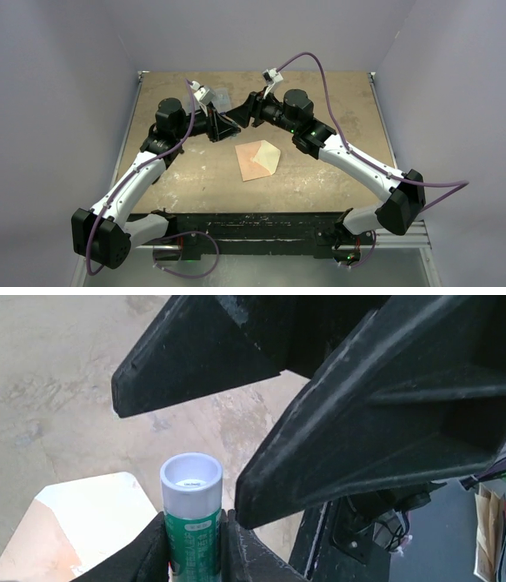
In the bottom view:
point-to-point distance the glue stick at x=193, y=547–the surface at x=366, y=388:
75 mm
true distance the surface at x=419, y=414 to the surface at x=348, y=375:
38 mm
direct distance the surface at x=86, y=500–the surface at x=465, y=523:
704 mm
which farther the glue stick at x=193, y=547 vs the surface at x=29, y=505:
The surface at x=29, y=505
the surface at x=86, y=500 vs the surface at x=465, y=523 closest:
The surface at x=86, y=500
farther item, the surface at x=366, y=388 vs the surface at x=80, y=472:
The surface at x=80, y=472
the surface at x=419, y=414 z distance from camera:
103 mm
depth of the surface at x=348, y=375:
75 mm
